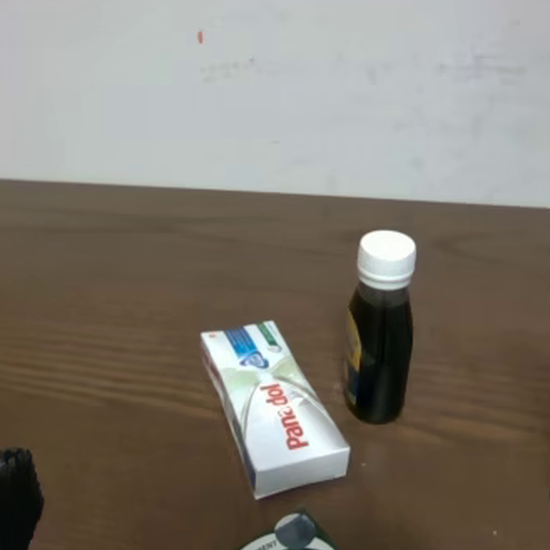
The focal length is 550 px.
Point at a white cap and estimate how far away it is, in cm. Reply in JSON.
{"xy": [388, 248], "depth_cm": 27.6}
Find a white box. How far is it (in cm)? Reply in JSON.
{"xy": [288, 437], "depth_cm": 27.7}
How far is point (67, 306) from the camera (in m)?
0.429
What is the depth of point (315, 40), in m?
0.508
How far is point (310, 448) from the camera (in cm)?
27.2
